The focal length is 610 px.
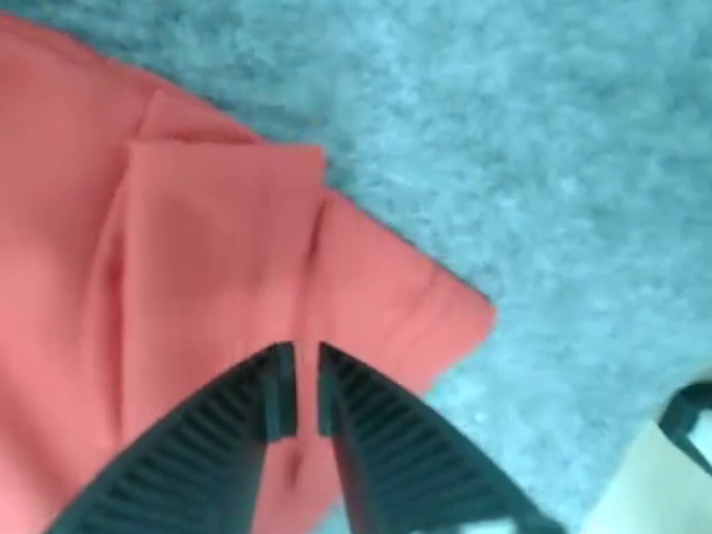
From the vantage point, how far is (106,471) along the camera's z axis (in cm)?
9.0

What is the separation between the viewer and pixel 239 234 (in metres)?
0.14

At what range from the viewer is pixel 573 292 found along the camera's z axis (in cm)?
14.9

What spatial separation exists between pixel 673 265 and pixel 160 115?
0.12 meters

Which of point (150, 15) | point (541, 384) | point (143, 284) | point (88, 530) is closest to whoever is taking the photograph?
point (88, 530)

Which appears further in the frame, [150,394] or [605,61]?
[150,394]

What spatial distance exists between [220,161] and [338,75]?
0.03 metres

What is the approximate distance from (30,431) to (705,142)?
0.18m

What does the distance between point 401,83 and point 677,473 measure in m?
0.14

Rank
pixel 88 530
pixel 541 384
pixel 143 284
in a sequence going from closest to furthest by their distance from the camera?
pixel 88 530
pixel 143 284
pixel 541 384

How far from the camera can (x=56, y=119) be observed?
0.426 feet

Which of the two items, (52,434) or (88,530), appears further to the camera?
(52,434)

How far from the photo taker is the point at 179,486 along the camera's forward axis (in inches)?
3.52

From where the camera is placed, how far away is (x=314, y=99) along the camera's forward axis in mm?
129

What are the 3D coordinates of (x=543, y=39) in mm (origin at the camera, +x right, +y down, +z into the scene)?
(38, -46, 125)

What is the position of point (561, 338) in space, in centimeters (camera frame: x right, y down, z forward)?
(5.1, 1.8, 15.6)

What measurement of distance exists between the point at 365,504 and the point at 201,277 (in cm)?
7.2

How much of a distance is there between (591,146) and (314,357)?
8.1cm

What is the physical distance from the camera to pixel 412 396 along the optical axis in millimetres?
112

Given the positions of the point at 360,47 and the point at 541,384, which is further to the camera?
the point at 541,384

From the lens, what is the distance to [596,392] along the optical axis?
0.537 ft

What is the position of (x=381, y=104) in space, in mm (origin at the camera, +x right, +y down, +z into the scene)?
(5, -35, 130)

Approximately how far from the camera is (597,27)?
0.410 feet
